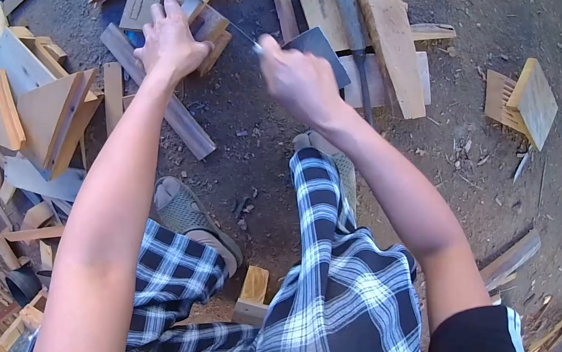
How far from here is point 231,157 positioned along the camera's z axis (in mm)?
509

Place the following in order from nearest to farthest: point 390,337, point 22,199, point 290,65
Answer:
point 390,337, point 290,65, point 22,199

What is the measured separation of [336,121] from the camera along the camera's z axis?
1.026 feet

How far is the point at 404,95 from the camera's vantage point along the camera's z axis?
35.9cm

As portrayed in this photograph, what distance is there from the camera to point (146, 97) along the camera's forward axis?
0.246 metres

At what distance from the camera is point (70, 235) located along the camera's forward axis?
0.539 feet

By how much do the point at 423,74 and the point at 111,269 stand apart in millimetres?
472

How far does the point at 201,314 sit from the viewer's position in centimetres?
66.8

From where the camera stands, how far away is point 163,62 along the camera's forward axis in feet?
0.920

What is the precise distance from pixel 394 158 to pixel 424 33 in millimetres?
234

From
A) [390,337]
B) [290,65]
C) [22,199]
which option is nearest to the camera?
[390,337]

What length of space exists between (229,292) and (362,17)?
62.7 cm

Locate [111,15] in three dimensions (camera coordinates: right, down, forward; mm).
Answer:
(-310, -322, 417)

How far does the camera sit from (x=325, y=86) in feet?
1.085

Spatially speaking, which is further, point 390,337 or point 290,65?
point 290,65

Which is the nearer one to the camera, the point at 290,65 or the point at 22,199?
the point at 290,65

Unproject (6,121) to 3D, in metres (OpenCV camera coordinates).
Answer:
(-0.480, -0.109, 0.321)

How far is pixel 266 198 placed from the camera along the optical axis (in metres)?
0.534

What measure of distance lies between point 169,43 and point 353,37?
0.817ft

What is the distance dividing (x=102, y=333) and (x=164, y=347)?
0.714 feet

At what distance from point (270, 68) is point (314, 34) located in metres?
0.116

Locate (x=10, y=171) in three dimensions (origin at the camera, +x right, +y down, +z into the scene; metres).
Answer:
(-0.743, -0.022, 0.521)
